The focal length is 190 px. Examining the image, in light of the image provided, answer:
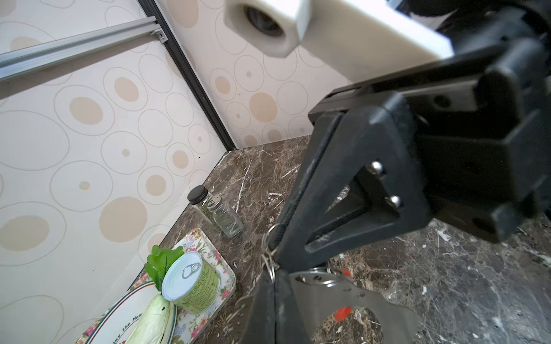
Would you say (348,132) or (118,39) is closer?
(348,132)

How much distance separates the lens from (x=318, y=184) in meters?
0.09

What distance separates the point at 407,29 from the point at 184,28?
2.343 feet

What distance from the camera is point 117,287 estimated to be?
45.6 centimetres

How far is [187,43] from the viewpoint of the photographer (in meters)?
0.62

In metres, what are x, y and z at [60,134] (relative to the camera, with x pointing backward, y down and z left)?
(-0.397, -0.073, 0.440)

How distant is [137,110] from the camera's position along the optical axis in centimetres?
53.2

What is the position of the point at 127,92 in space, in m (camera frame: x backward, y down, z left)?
(-0.514, -0.201, 0.389)

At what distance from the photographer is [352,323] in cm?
24.0

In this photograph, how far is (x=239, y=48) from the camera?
578 millimetres

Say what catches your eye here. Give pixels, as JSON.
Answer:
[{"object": "red tag", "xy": [342, 313]}, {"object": "keyring", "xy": [271, 268]}]

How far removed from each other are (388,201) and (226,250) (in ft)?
1.23

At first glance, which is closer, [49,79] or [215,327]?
[215,327]

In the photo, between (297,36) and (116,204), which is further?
(116,204)

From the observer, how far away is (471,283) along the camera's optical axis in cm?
22.3

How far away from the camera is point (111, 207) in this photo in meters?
0.46

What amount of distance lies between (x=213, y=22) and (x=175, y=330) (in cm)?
69.5

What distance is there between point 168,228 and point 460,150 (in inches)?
25.84
